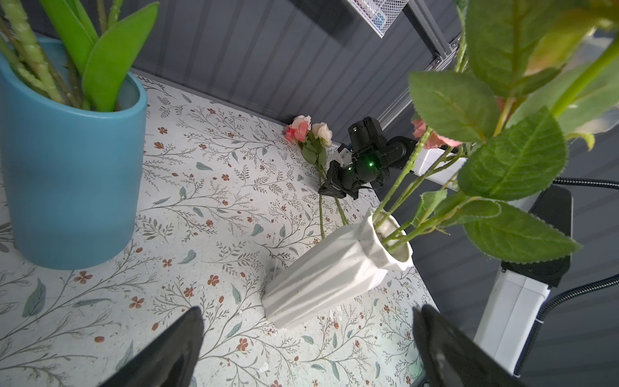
Looking at this photo, what's the depth of the surface at (405,286)? Report lengths in cm. Tell me briefly.
Answer:
Estimated at 63.9 centimeters.
Let me know the depth of the surface at (218,159). Report lengths in cm. Tell me briefly.
Answer:
Estimated at 47.3 centimeters.
Pick the nearer of the surface at (179,89) and the surface at (91,50). Tell me briefly.
Answer:
The surface at (91,50), by the look of it.
I'm trying to tell which is farther from the camera, the surface at (121,96) or the surface at (469,291). Answer in a sentence.
Answer:
The farther one is the surface at (469,291).
Camera-to-surface at (268,72) range? Report lengths in cm. Tell me briefly.
Answer:
Roughly 60.9 centimeters from the viewpoint.
How far would I have to move to get from the surface at (121,96) to the surface at (469,291) in a straight line? Report lengths in cm. Tell me briefly.
Answer:
About 88.6 centimeters, straight-line.
